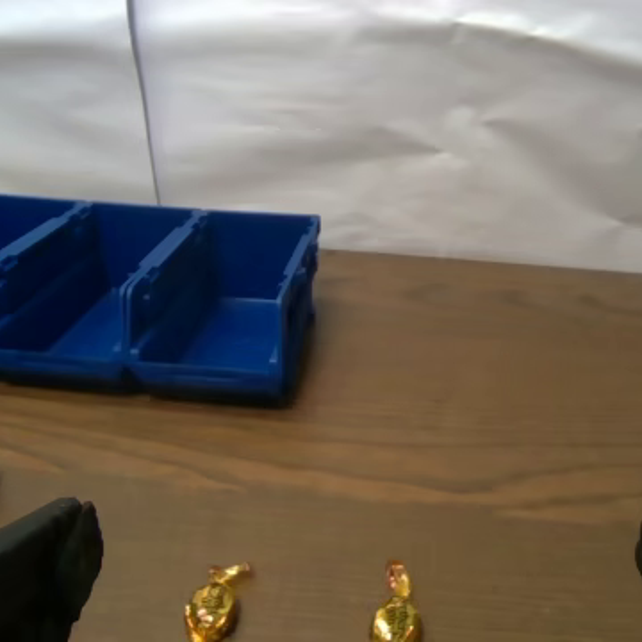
The lateral move that lines the hand up with the blue tray at (75, 305) is 24.3cm left.
The remaining forward travel before the fingers are even with the blue tray at (75, 305) is 33.5cm.
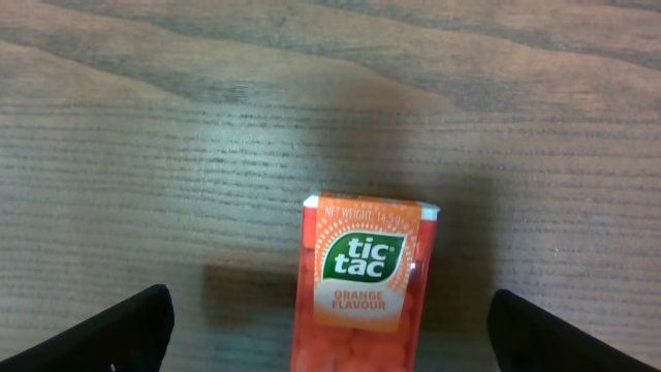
The lateral move that lines the hand up with the orange candy box at (364, 284) is 1.1cm right.
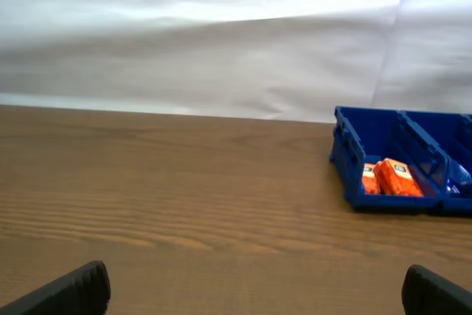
The lateral move that lines the hand up with the tray at (355, 179) is 11.2cm right.
